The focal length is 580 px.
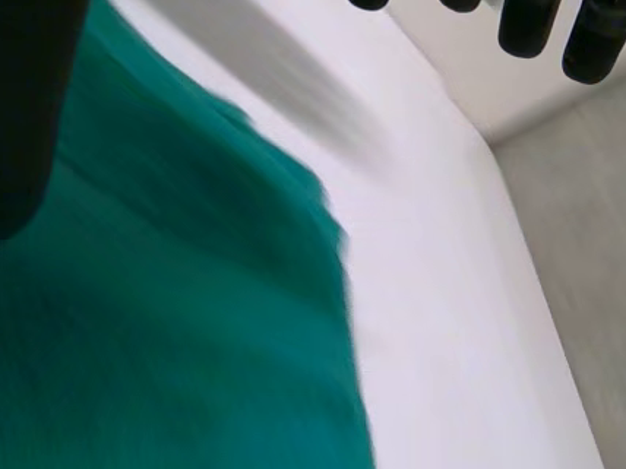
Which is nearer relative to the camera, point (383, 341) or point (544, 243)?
point (383, 341)

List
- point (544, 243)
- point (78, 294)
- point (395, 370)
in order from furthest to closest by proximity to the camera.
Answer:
point (544, 243)
point (395, 370)
point (78, 294)

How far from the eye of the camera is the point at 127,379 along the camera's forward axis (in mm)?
177

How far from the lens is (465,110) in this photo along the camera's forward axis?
2.659 ft

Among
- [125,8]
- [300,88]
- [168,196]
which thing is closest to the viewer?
[168,196]

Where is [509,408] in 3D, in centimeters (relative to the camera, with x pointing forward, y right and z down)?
(43.7, 15.1, 13.3)

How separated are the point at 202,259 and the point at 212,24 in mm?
162

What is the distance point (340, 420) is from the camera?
256 millimetres

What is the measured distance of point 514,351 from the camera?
1.682 feet

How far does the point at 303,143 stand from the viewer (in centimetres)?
35.0

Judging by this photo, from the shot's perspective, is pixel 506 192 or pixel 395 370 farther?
pixel 506 192

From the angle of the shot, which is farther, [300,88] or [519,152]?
[519,152]

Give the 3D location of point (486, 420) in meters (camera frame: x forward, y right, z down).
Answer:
(0.392, 0.119, 0.127)

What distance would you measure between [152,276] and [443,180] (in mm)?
413

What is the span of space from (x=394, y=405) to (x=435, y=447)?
0.133 ft

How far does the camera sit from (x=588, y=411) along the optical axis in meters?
0.637

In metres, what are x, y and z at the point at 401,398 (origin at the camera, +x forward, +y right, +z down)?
(0.313, 0.048, 0.088)

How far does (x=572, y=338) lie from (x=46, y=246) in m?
0.658

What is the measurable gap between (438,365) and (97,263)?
247 millimetres

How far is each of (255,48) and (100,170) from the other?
0.602 feet

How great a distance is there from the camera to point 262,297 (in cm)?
24.8

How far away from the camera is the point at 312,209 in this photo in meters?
0.319

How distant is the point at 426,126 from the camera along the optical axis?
0.598 meters
